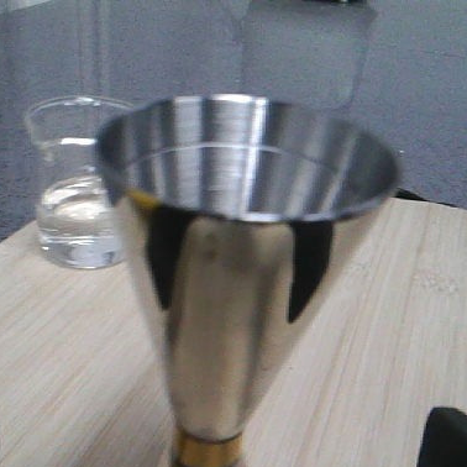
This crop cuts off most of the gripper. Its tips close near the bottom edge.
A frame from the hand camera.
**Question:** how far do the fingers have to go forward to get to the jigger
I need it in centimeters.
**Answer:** 2.0

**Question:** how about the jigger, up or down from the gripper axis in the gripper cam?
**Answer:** up

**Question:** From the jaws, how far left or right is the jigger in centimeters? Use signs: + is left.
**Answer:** -0.7

